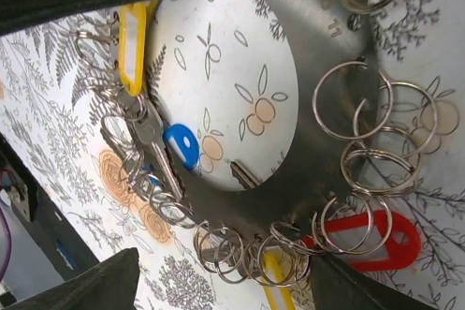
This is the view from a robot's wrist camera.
[request] from the fingertips, is the yellow-tagged key located at column 134, row 14 under 20 cm away
(Y/N)
[reply] Y.
